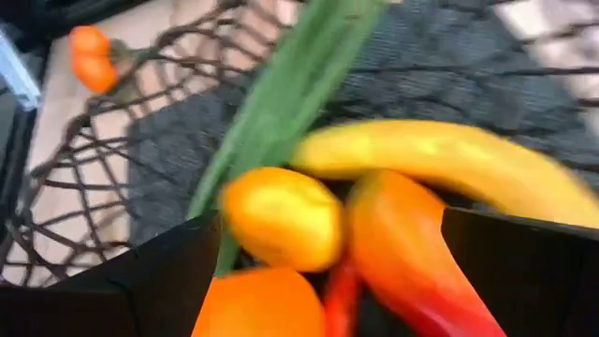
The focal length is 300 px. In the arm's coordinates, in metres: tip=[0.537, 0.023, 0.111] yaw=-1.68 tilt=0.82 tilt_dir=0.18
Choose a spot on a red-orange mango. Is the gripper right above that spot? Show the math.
Red-orange mango: pixel (402, 248)
Spot straight below the gripper: (355, 243)
Gap right in the image ≈ 0.023 m
Gap up in the image ≈ -0.005 m
Image right, in the arm's axes = (cos(yaw), sin(yaw)) = (cos(-1.68), sin(-1.68)) = (-0.109, -0.994)
Image up, in the arm's axes = (-sin(yaw), cos(yaw)) = (0.994, -0.109)
Move = gap right × image right + gap up × image up = 0.023 × (-0.109, -0.994) + (-0.005) × (0.994, -0.109) = (-0.007, -0.022) m
Goal = tip + move = (0.537, 0.023) + (-0.007, -0.022) = (0.530, 0.001) m
Length of the move = √((-0.007)² + (-0.022)²) = 0.023 m
Lined up (within 0.02 m)? 0.023 ≥ 0.02, so no
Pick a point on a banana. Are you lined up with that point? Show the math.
Banana: pixel (440, 164)
Spot straight below the gripper: (355, 243)
Gap right in the image ≈ 0.045 m
Gap up in the image ≈ 0.035 m
Image right, in the arm's axes = (cos(yaw), sin(yaw)) = (cos(-1.68), sin(-1.68)) = (-0.109, -0.994)
Image up, in the arm's axes = (-sin(yaw), cos(yaw)) = (0.994, -0.109)
Move = gap right × image right + gap up × image up = 0.045 × (-0.109, -0.994) + 0.035 × (0.994, -0.109) = (0.030, -0.049) m
Goal = tip + move = (0.537, 0.023) + (0.030, -0.049) = (0.567, -0.026) m
Length of the move = √(0.030² + (-0.049)²) = 0.057 m
Lined up (within 0.02 m)? 0.057 ≥ 0.02, so no
